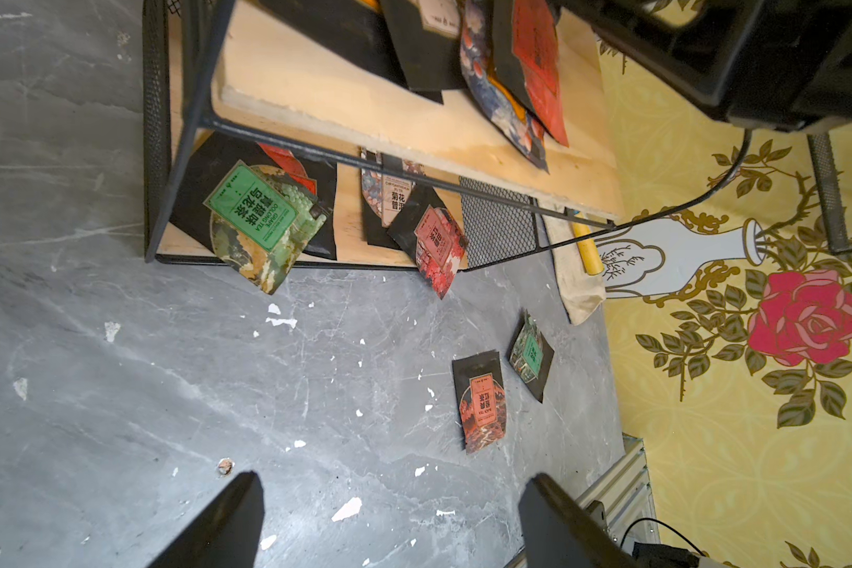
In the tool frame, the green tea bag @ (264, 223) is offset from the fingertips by 3 inches left, 1 inch up and 7 inches forward.
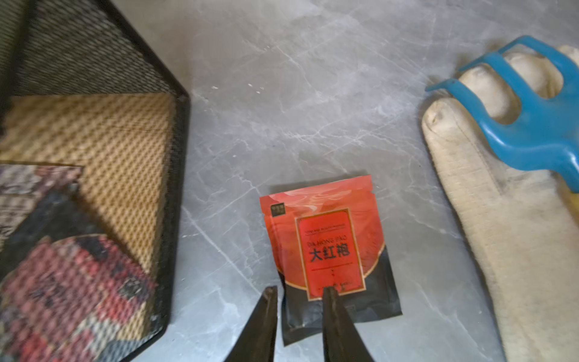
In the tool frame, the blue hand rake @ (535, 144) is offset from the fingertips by 6 inches right, 2 inches up and 3 inches forward.
